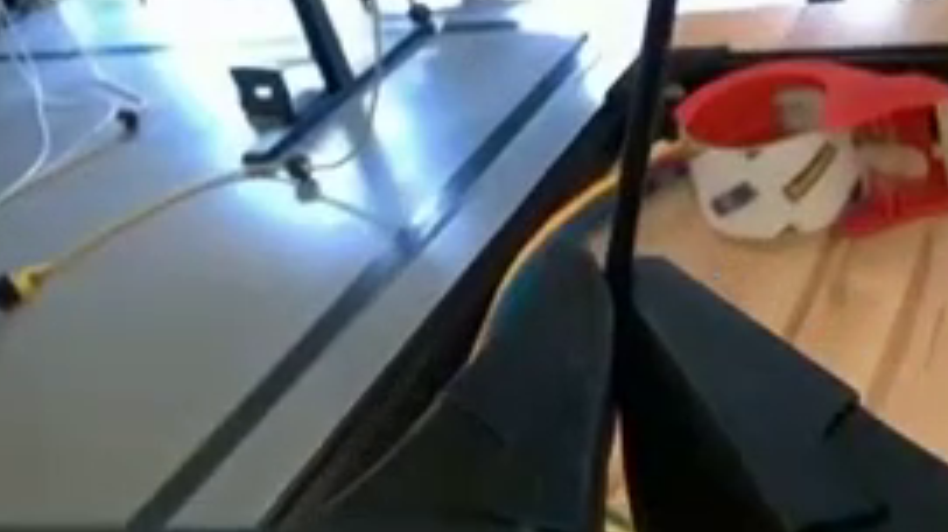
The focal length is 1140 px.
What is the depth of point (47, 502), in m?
1.880
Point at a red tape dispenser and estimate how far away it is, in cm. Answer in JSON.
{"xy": [827, 141], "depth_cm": 51.7}
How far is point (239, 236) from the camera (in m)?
2.568
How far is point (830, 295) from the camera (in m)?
0.496
